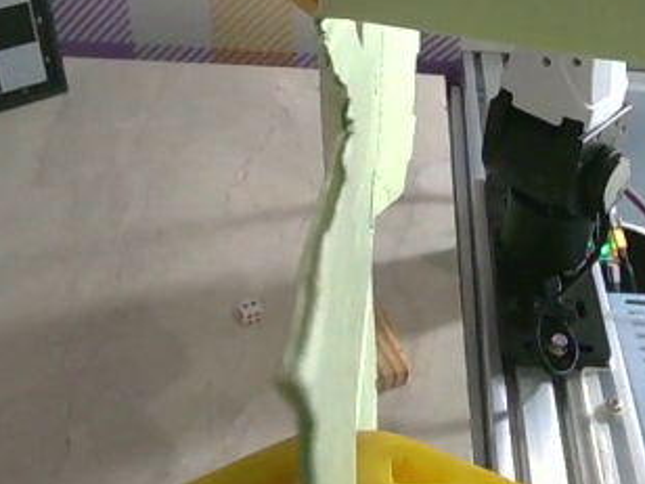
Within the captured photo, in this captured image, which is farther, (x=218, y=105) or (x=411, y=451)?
(x=218, y=105)

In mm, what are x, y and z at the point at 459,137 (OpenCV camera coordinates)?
(125, -96, 743)

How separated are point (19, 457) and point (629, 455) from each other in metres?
0.35

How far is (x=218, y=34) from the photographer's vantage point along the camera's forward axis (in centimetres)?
86.9

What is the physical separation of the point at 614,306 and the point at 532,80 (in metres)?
0.19

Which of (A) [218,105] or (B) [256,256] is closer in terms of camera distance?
(B) [256,256]

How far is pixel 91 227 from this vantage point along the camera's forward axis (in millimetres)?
635

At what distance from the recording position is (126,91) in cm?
78.5

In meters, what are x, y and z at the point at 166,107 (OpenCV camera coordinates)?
(-0.145, -0.126, 0.764)

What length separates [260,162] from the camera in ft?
2.30

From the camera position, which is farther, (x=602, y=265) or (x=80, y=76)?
(x=80, y=76)

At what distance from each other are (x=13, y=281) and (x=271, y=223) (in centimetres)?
19.2

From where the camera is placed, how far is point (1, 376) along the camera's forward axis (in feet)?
1.74

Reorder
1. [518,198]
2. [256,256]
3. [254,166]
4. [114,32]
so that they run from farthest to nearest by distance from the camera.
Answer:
[114,32]
[254,166]
[256,256]
[518,198]

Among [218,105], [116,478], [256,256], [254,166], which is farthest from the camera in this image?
[218,105]

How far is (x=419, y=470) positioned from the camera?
0.08 metres

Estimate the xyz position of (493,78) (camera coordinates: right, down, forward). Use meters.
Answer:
(0.172, -0.165, 0.815)

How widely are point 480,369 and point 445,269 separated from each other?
3.65 inches

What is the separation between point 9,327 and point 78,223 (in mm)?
110

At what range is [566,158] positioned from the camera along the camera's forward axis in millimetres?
486

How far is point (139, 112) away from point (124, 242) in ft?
0.59

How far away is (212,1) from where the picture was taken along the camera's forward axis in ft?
2.77

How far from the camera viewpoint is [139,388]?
1.718 ft
